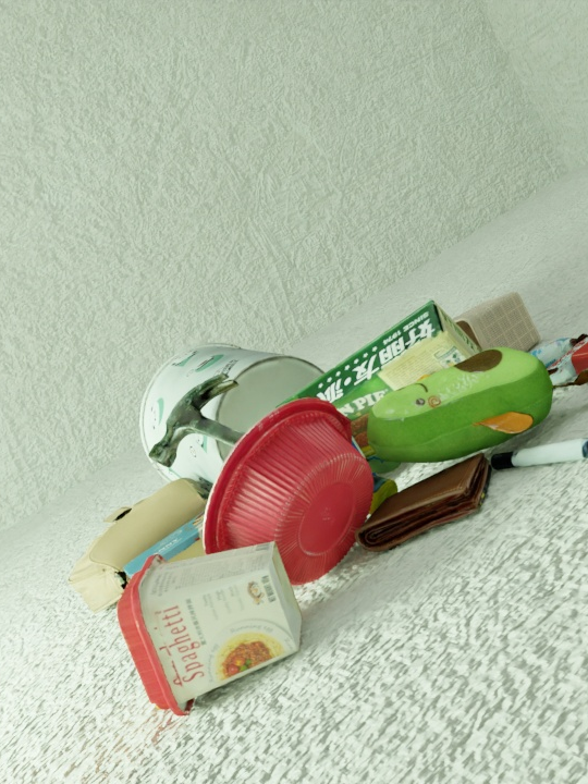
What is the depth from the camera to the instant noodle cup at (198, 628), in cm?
82.2
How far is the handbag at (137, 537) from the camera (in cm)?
128.7
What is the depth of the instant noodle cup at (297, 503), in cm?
91.8
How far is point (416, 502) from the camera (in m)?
0.914
